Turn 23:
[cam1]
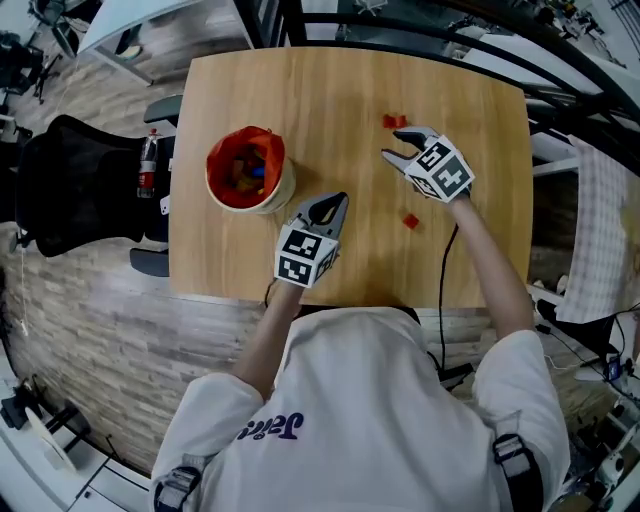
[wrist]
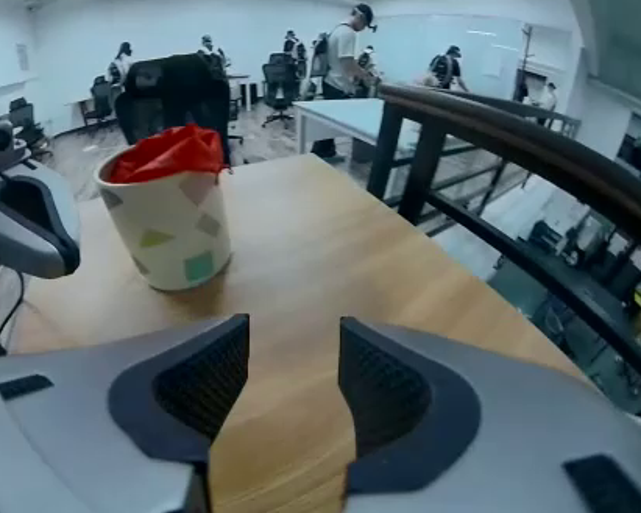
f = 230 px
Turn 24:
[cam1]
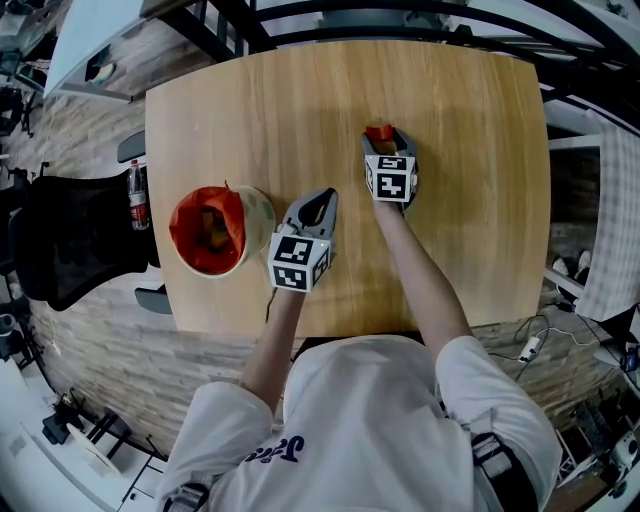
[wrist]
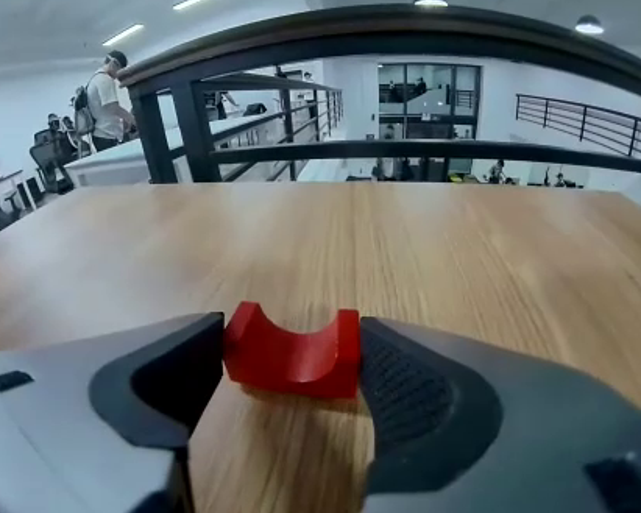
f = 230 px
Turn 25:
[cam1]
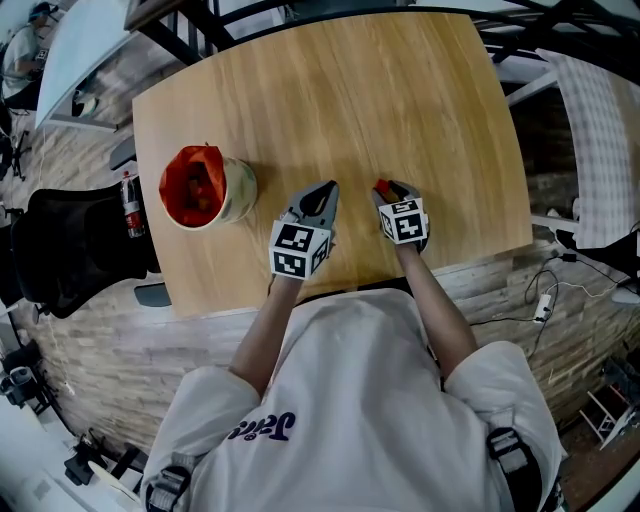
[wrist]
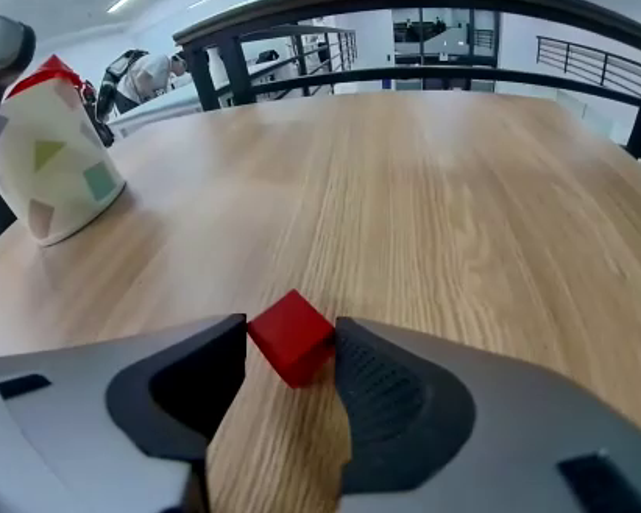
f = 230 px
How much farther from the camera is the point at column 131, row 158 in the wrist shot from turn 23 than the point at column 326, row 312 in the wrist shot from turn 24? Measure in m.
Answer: 0.12
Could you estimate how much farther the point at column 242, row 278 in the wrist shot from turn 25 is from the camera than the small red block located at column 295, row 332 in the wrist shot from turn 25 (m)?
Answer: 0.04
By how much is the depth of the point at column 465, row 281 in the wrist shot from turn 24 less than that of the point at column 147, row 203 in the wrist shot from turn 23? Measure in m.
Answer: 0.05
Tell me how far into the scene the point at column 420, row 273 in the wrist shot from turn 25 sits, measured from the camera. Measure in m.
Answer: 0.15
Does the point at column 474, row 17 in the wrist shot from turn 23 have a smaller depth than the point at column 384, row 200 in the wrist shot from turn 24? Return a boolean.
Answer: False
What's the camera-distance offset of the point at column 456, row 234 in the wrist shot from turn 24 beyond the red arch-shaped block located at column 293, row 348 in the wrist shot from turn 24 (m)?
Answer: 0.11
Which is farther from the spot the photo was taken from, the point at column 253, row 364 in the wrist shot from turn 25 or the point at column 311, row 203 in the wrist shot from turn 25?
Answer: point at column 311, row 203 in the wrist shot from turn 25
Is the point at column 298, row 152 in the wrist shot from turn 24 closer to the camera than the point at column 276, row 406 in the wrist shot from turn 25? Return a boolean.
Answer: False
